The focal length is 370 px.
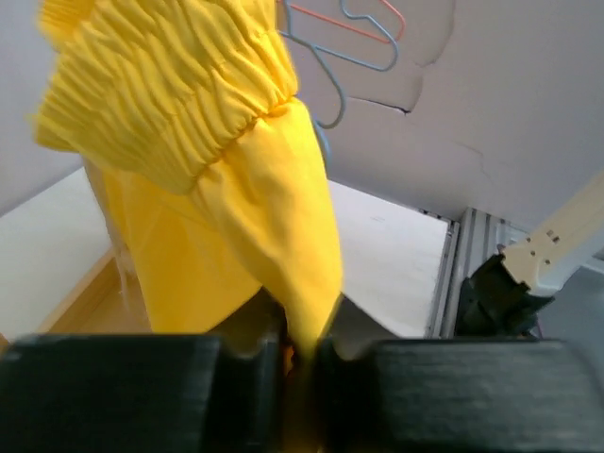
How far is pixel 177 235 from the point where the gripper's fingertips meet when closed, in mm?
50

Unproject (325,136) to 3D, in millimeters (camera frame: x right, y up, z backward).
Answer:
(49, 197, -810)

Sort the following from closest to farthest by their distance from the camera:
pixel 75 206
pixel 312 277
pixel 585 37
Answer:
pixel 312 277 → pixel 585 37 → pixel 75 206

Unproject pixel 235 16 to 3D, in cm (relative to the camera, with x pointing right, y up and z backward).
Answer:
(-1.7, 5.1, -9.0)

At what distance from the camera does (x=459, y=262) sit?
26.03 inches

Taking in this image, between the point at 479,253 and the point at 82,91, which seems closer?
the point at 82,91

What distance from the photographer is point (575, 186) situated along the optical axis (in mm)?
664

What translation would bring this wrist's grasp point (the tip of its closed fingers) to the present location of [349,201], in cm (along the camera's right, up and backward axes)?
(9.6, 6.7, -59.6)

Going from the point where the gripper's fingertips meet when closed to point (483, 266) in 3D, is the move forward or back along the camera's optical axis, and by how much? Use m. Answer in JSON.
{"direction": "forward", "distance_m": 0.334}

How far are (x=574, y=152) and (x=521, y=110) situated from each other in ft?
0.387

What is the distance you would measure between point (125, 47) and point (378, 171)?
2.438ft

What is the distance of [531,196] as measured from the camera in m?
0.709

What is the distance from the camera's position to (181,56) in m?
0.092

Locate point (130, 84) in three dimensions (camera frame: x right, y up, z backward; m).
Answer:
(-0.046, 0.038, -0.098)

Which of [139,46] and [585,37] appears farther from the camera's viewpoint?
[585,37]

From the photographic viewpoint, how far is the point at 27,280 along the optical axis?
1.745 ft

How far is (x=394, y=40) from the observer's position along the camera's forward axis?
64.4 cm

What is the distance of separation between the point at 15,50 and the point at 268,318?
0.674 metres

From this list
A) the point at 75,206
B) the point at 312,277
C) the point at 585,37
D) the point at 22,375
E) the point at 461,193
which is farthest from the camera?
the point at 461,193

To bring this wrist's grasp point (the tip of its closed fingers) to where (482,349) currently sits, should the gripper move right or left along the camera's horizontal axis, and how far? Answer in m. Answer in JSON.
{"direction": "right", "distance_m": 0.019}

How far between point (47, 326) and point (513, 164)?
772mm

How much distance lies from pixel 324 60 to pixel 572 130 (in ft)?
1.484

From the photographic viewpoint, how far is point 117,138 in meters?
0.105

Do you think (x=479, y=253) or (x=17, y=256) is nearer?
(x=17, y=256)

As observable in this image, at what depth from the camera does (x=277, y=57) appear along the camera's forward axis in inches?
3.84

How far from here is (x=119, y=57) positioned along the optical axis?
0.098 meters

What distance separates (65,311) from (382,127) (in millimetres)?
621
